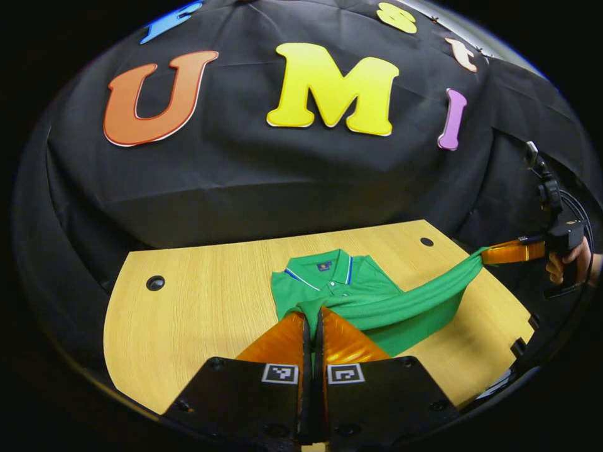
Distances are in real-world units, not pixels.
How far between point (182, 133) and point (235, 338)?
0.481m

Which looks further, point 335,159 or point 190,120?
point 335,159

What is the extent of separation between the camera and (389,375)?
0.172 ft

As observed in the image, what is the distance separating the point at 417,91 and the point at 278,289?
74.3 centimetres

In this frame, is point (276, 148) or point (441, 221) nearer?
point (276, 148)

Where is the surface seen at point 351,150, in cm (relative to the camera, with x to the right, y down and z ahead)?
(12.9, -22.7, 48.8)

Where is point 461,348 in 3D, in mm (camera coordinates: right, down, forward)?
(310, 277, 226)

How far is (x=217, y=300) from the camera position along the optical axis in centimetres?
36.3

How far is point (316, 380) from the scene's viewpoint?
0.202 feet

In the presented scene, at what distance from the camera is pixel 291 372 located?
2.42 inches

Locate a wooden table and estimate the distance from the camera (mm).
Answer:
(199, 314), 318 mm

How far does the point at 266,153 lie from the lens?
44.2 centimetres

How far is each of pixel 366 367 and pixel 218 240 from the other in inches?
21.69

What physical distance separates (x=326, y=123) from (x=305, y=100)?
8.5 centimetres

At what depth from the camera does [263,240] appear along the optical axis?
0.570 metres

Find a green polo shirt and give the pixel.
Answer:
[350, 289]

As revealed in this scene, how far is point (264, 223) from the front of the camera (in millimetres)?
556

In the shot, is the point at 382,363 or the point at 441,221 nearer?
the point at 382,363

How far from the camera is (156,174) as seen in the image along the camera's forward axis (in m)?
0.377
